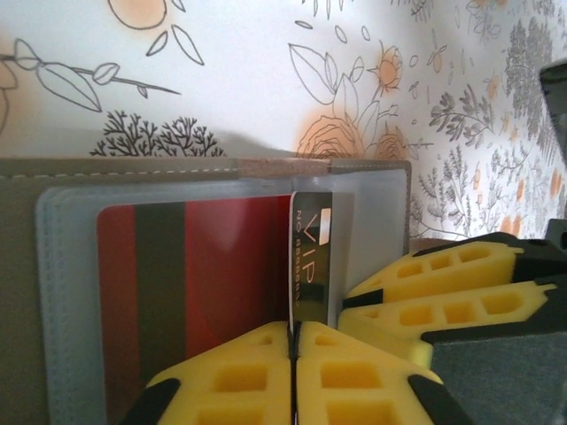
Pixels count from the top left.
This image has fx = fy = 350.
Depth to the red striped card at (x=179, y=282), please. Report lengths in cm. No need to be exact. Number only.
8
